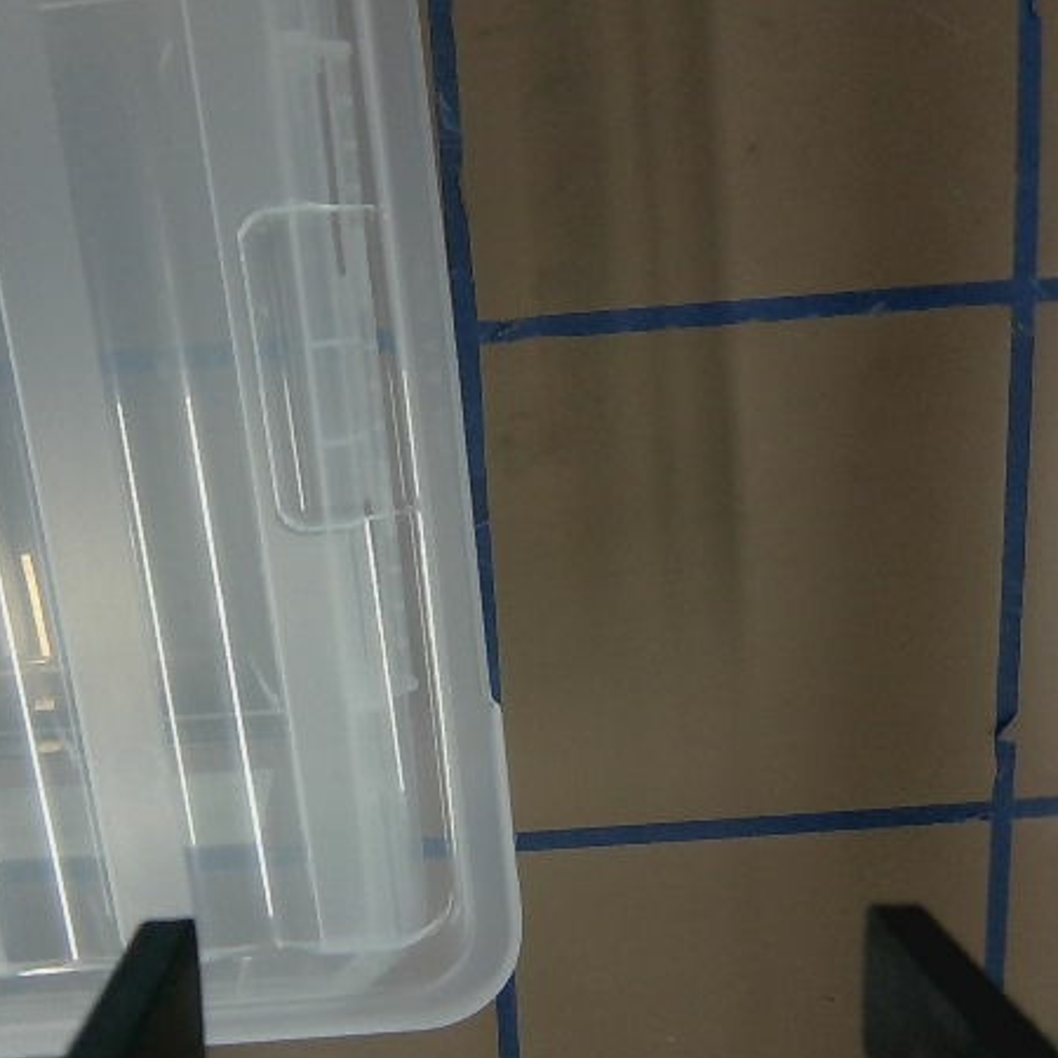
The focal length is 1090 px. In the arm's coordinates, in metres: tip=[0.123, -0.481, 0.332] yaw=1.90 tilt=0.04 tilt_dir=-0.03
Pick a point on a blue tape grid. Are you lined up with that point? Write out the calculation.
Blue tape grid: at (1028, 290)
Going straight down, the gripper lands at: (482, 564)
Offset right in the image: about 0.232 m
Offset up in the image: about 0.114 m
Image right, in the arm's axes = (cos(yaw), sin(yaw)) = (cos(1.90), sin(1.90)) = (-0.323, 0.946)
Image up, in the arm's axes = (-sin(yaw), cos(yaw)) = (-0.946, -0.323)
Move = offset right * image right + offset up * image up = 0.232 * (-0.323, 0.946) + 0.114 * (-0.946, -0.323) = (-0.183, 0.183) m
Target = tip + move = (0.123, -0.481) + (-0.183, 0.183) = (-0.060, -0.298) m
Length of the move = sqrt((-0.183)^2 + 0.183^2) = 0.259 m
Lined up (within 0.02 m)? 0.259 >= 0.02, so no
